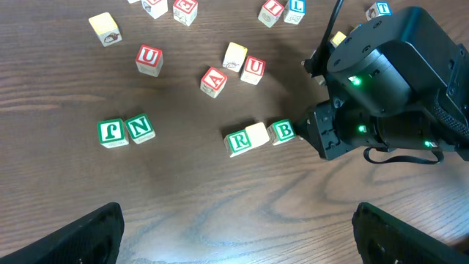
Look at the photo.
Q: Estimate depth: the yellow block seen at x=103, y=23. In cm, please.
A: ~34.2 centimeters
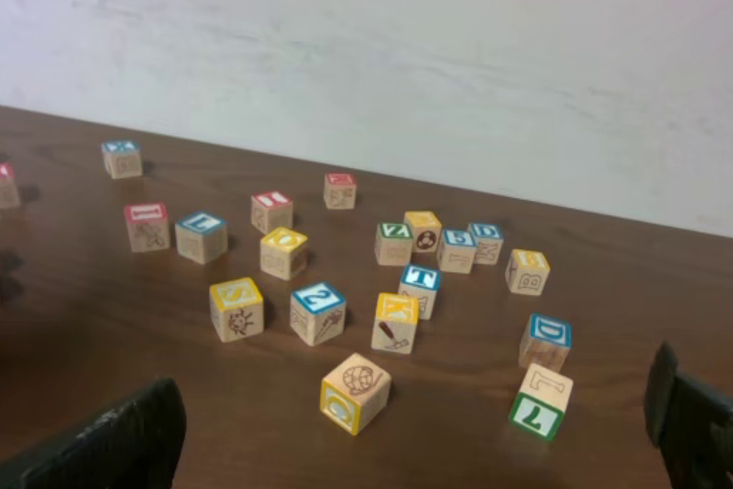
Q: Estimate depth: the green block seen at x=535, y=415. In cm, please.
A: ~29.3 centimeters
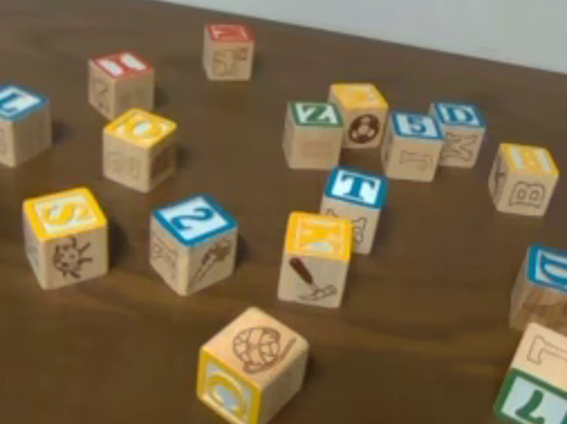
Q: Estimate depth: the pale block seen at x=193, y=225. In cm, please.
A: ~32.9 centimeters
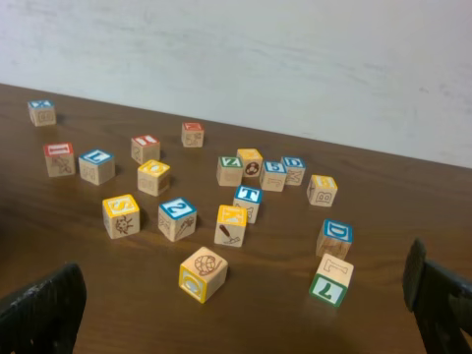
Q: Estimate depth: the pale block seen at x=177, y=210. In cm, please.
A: ~32.9 centimeters
